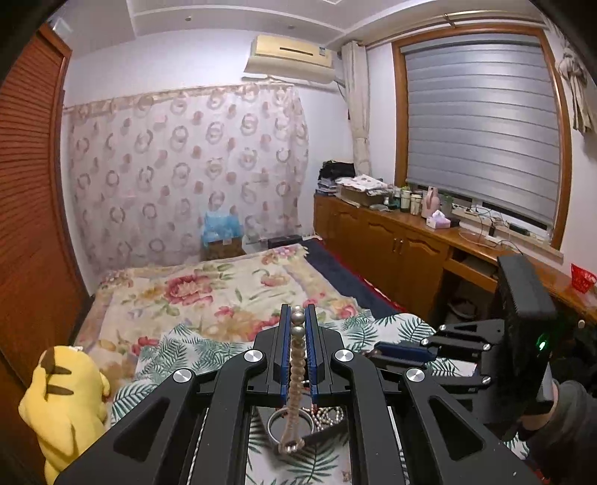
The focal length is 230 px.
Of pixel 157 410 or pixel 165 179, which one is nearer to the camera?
pixel 157 410

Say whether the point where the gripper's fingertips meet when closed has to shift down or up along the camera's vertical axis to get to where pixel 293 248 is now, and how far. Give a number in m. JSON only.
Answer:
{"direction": "up", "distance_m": 0.074}

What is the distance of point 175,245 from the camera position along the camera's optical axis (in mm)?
1878

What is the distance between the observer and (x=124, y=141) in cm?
132.5

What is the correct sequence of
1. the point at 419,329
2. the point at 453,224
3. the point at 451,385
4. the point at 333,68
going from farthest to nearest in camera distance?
the point at 333,68
the point at 453,224
the point at 419,329
the point at 451,385

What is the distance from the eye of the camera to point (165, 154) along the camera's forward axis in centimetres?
156.0

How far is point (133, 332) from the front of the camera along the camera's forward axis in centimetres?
72.7

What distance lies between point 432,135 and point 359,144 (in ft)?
2.386

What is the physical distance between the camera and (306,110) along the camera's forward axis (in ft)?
6.443

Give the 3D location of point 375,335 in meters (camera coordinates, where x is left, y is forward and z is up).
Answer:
(-0.165, 0.452, -0.175)

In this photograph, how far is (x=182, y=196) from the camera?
1769 mm

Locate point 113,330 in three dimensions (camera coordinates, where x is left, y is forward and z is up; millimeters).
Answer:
(764, 685, -318)

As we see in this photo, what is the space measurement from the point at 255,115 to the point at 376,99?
3.837 feet

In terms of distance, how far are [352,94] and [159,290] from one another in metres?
2.284

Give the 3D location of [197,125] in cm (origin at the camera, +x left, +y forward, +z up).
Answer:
(85.7, 159.9, 109.1)

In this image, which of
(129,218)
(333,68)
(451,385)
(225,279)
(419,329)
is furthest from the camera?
(333,68)

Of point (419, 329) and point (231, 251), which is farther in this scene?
point (231, 251)

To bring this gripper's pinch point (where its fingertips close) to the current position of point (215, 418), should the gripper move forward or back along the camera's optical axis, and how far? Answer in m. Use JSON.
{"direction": "back", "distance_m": 0.081}

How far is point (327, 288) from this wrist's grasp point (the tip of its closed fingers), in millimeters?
1022

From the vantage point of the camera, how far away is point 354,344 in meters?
0.428

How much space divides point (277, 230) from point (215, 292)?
127.0 centimetres

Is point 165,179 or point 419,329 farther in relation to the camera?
point 165,179

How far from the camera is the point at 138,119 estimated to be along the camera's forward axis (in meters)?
1.316

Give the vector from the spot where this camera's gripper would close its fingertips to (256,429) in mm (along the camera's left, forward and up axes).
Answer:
(61, 132, -225)

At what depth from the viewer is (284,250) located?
5.002 ft

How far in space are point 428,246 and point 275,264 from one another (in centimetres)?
96.6

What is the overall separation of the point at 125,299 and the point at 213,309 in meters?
0.498
